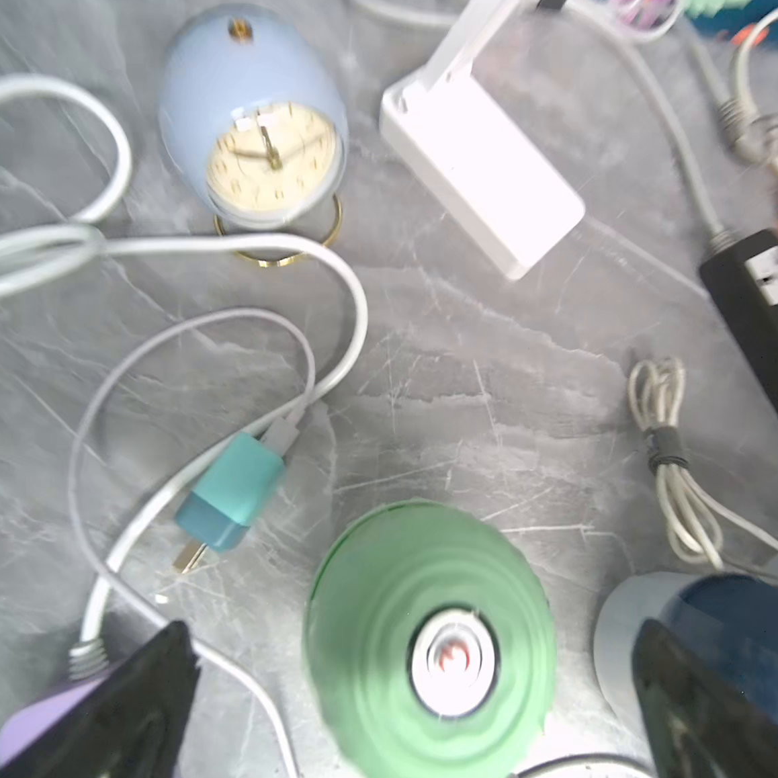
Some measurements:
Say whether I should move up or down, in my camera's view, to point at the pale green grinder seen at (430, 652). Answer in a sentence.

Shift down.

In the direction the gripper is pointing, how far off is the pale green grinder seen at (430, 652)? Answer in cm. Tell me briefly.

About 2.2 cm, forward only.

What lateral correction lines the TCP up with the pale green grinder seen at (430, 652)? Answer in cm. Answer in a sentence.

I'd say 0.2 cm right.

